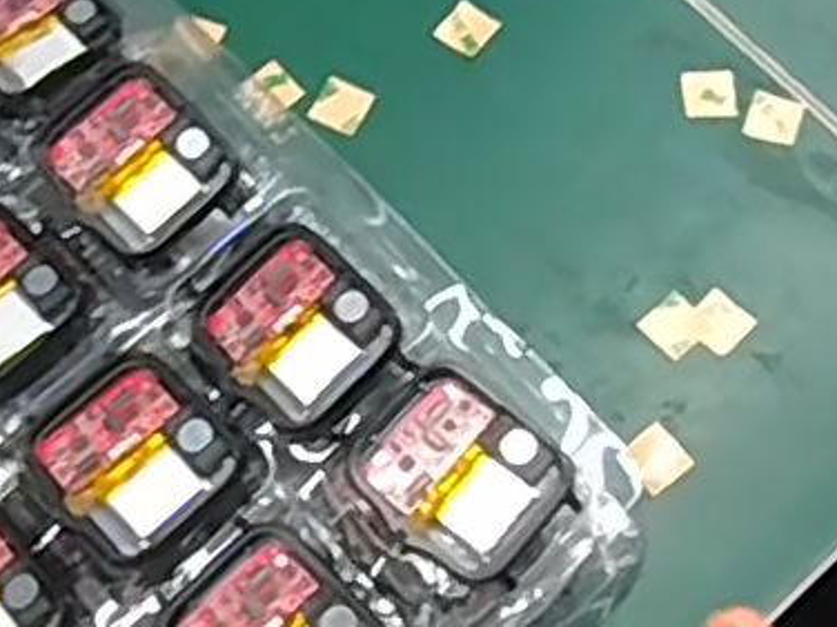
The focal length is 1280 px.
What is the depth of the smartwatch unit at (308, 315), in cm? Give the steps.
Opposite edges: (234, 270), (363, 397)
Real size ≈ 4.1 cm
Apparent size = √((363 − 234)² + (397 − 270)²) = 181 px
Depth = focal length × real size ÷ apparent size = 1280 × 4.1 ÷ 181 = 29.0 cm
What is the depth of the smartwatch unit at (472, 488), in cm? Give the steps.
Opposite edges: (380, 413), (528, 544)
Real size ≈ 4.3 cm
Apparent size = √((528 − 380)² + (544 − 413)²) = 198 px
Depth = focal length × real size ÷ apparent size = 1280 × 4.3 ÷ 198 = 27.8 cm
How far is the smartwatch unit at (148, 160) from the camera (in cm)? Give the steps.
Opposite edges: (85, 99), (192, 224)
Real size ≈ 3.9 cm
Apparent size = √((192 − 85)² + (224 − 99)²) = 165 px
Depth = focal length × real size ÷ apparent size = 1280 × 3.9 ÷ 165 = 30.3 cm
